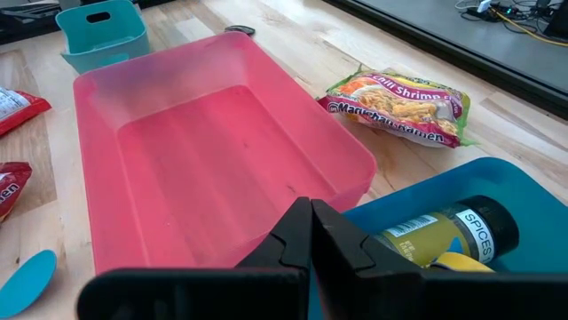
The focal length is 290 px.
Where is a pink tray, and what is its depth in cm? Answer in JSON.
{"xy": [211, 142], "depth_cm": 31.7}
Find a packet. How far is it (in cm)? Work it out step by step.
Position in the image: (409, 106)
Endpoints: (338, 83), (465, 125)
Size in pixels = √((465 − 338)² + (125 − 83)²) = 134 px
Physical size ≈ 13.7 cm
Distance from the camera = focal length × physical size ÷ size in pixels = 290 × 13.7 ÷ 134 = 29.6 cm
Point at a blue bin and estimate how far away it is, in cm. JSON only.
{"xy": [103, 27], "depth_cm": 44.9}
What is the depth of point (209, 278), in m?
0.034
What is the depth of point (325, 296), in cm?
8.0
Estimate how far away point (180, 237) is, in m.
0.245
